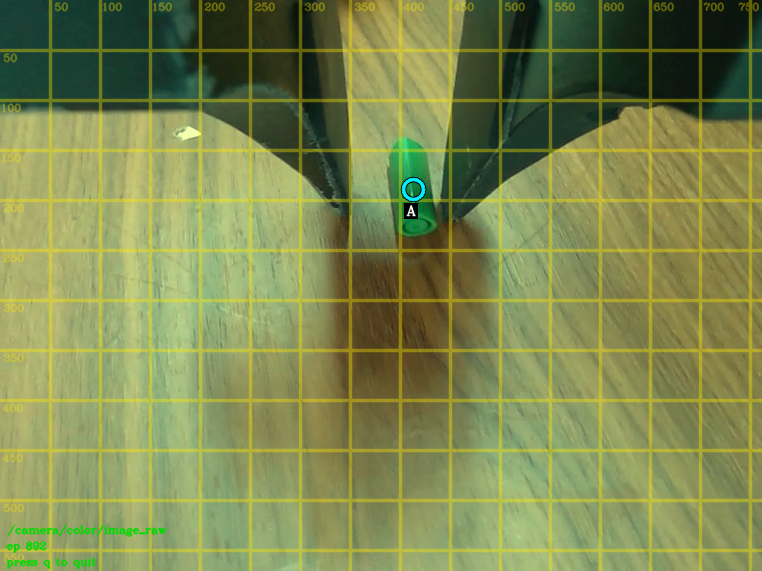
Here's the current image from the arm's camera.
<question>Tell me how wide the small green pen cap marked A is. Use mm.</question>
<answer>13</answer>
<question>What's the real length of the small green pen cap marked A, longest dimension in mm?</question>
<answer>33</answer>
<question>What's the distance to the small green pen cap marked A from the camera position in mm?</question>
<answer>142</answer>
